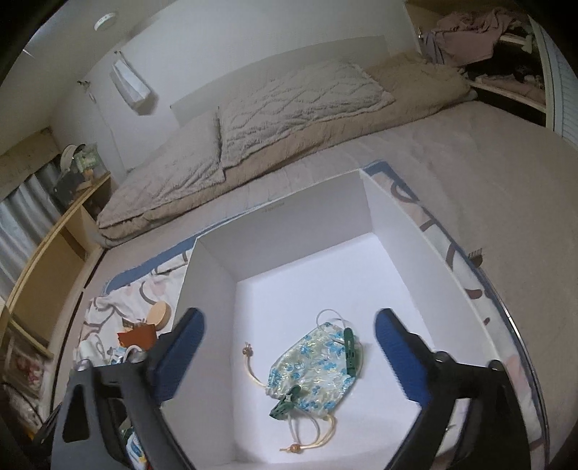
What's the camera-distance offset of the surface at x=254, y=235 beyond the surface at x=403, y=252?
0.095 m
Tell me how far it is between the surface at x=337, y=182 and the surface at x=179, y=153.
0.762 m
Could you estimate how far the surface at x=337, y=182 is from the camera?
0.285 m
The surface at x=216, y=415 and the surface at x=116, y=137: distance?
1.371 m
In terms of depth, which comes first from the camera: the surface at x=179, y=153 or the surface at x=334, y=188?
the surface at x=334, y=188
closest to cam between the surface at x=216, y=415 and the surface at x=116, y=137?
the surface at x=216, y=415
